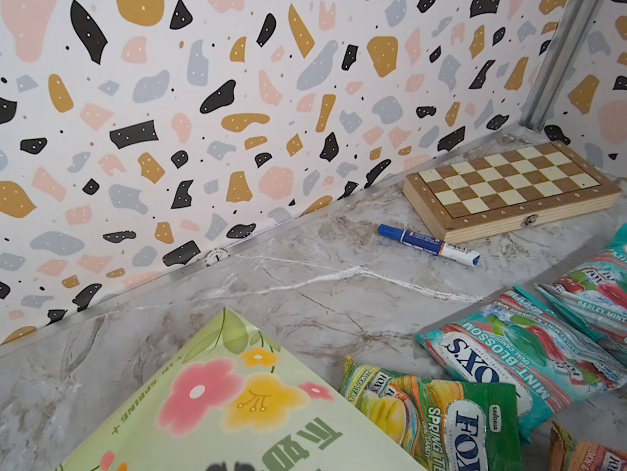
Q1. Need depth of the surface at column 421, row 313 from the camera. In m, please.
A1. About 0.50 meters

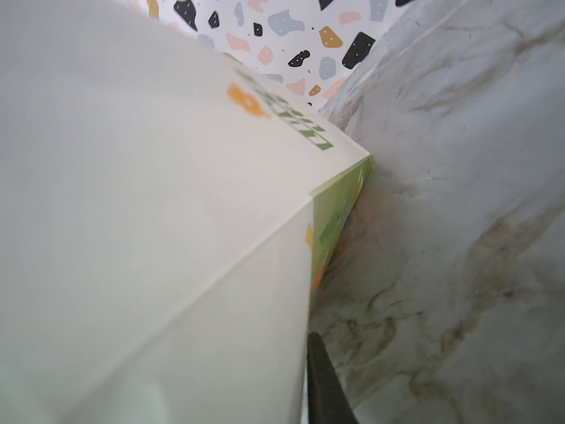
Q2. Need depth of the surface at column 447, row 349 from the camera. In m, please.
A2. About 0.12 meters

